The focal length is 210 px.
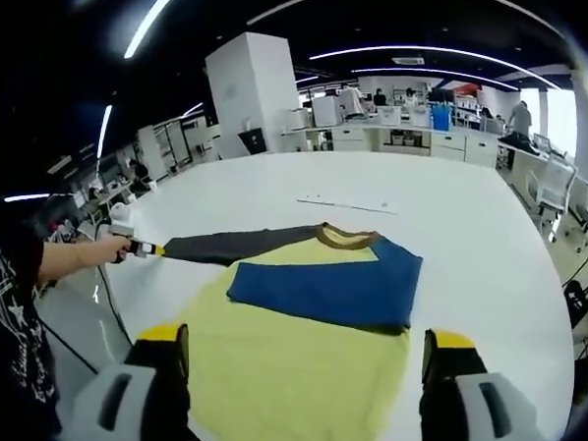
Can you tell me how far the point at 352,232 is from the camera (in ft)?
1.435

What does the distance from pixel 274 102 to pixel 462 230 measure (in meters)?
3.017

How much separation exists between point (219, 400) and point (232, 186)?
0.858 metres

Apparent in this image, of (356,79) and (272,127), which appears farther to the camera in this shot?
(356,79)

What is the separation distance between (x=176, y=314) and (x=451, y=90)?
21.629 ft

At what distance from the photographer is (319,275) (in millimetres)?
341

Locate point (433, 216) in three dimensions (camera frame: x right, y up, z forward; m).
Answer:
(0.338, 0.014, 0.424)

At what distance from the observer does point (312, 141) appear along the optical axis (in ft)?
10.740

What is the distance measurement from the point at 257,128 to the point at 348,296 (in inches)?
111.10

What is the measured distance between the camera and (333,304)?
282 millimetres

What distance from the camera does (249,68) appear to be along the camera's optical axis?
7.456 feet

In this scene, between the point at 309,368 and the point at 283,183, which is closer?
the point at 309,368

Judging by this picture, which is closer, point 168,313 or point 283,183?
point 168,313

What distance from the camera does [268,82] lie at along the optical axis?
99.75 inches

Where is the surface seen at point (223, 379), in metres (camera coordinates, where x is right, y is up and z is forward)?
(-0.096, -0.208, 0.203)

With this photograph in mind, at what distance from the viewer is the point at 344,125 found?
2.301 metres

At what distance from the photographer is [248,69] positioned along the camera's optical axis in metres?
2.284
